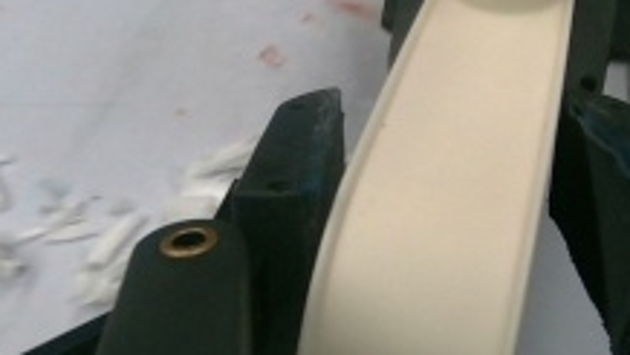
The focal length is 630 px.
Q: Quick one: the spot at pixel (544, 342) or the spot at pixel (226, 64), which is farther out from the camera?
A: The spot at pixel (226, 64).
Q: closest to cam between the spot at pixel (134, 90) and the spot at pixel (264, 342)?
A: The spot at pixel (264, 342).
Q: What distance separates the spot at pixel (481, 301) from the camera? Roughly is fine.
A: Approx. 72 millimetres.
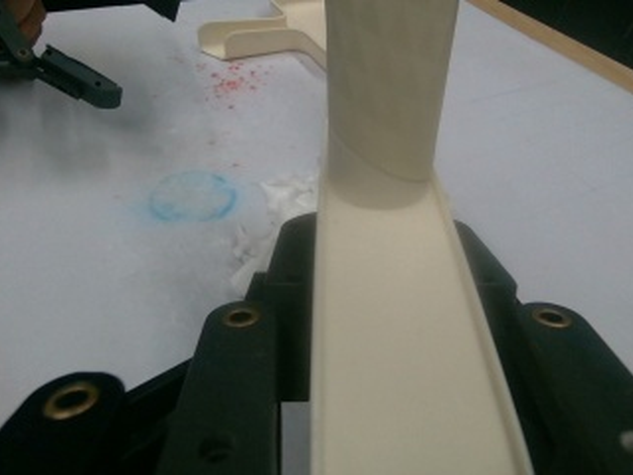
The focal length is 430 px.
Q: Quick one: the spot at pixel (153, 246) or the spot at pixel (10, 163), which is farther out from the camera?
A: The spot at pixel (10, 163).
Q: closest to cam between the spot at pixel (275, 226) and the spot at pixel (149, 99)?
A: The spot at pixel (275, 226).
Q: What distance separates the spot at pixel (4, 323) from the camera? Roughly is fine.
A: Approx. 192 millimetres.
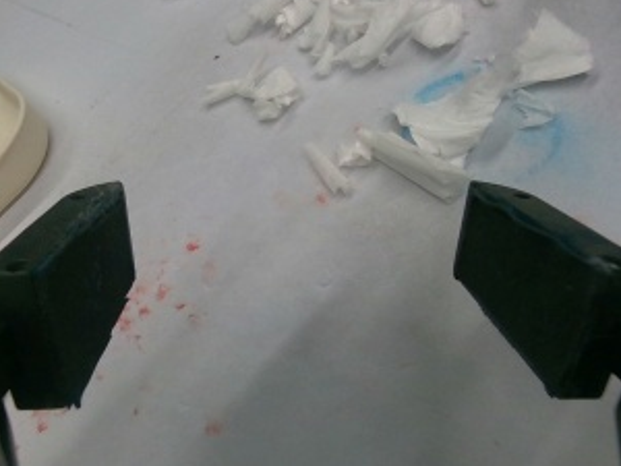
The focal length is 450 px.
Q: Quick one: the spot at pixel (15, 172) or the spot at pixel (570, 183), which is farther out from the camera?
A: The spot at pixel (15, 172).
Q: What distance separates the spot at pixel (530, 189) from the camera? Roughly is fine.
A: Approx. 130 millimetres.
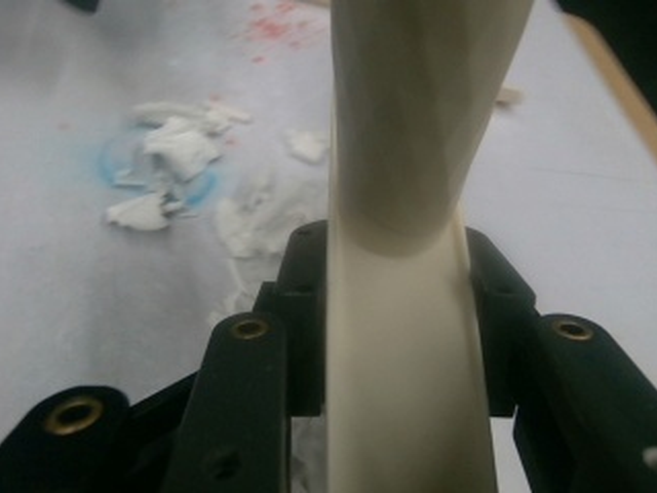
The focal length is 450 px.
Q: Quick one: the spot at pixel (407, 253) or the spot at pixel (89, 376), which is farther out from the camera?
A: The spot at pixel (89, 376).
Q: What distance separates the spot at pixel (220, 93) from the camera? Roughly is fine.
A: Approx. 234 millimetres.
